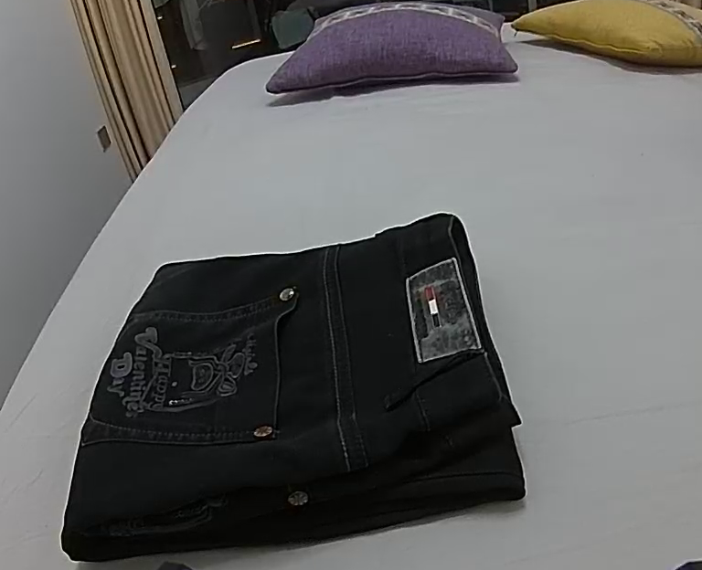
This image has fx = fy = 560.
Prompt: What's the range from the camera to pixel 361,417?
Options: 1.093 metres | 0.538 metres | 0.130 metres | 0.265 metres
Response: 0.265 metres

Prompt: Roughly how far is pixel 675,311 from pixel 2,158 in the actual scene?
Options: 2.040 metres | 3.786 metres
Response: 2.040 metres

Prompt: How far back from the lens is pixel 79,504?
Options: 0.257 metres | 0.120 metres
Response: 0.257 metres

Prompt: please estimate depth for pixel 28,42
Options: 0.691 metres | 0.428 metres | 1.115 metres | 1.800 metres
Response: 1.800 metres

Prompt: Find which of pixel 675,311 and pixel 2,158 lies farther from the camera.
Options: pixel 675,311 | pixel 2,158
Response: pixel 2,158

